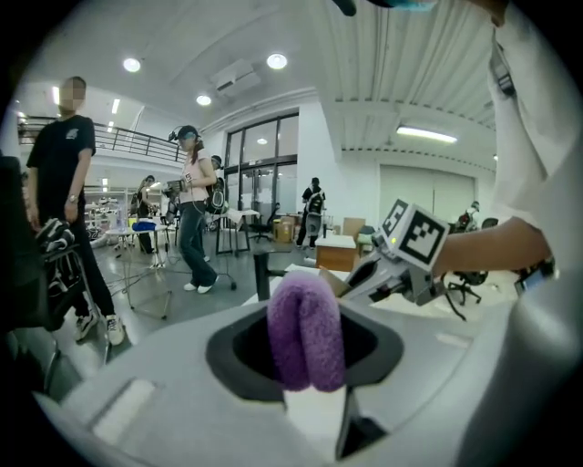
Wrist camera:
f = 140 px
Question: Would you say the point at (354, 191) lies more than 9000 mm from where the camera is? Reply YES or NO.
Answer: NO

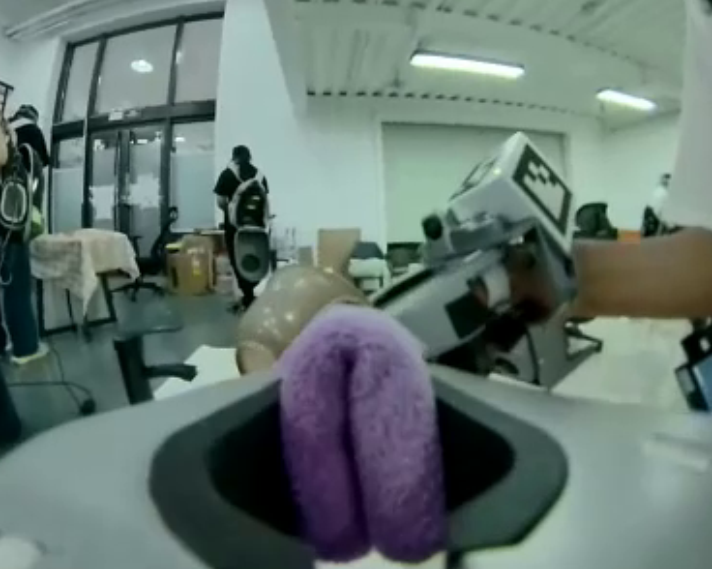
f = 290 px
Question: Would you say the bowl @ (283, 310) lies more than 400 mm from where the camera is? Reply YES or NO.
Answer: NO

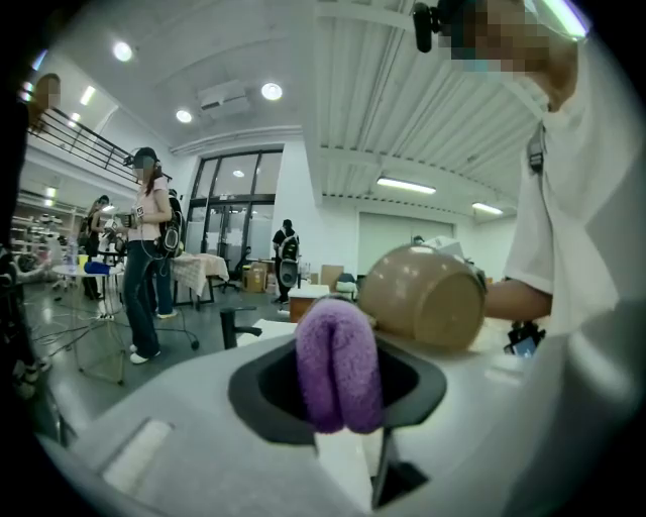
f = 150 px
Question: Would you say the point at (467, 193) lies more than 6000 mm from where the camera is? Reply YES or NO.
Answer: NO

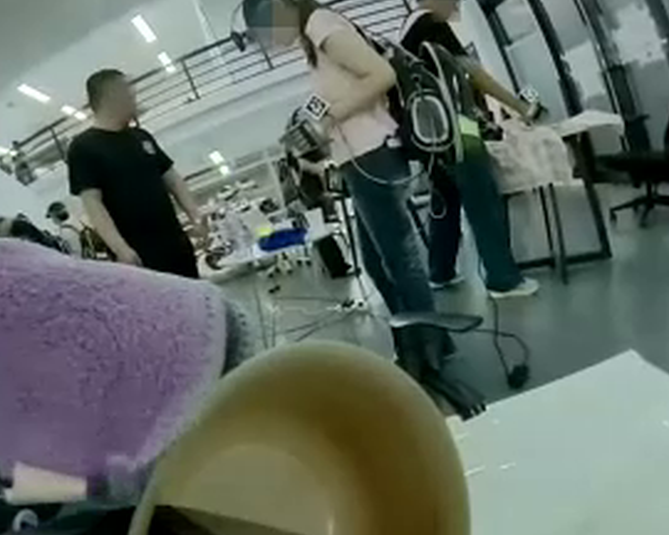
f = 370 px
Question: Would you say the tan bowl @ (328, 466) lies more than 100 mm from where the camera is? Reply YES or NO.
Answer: YES

